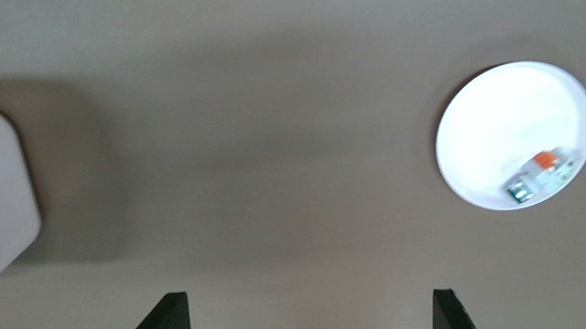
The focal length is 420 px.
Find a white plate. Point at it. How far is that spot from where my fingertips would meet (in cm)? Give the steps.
Where the fingertips would meet: pixel (310, 298), depth ≈ 16.4 cm
White plate: pixel (524, 108), depth ≈ 49.1 cm
Ahead = object depth - fingertip depth = 49.1 - 16.4 = 32.7 cm
Right of the fingertips ≈ 23.3 cm
Down from the fingertips ≈ -10.7 cm
Total distance = sqrt(ahead^2 + right^2 + down^2) = sqrt(32.7^2 + 23.3^2 + (-10.7)^2) = 41.6 cm
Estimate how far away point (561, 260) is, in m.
0.568
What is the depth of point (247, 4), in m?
0.456
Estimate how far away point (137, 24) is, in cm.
46.3
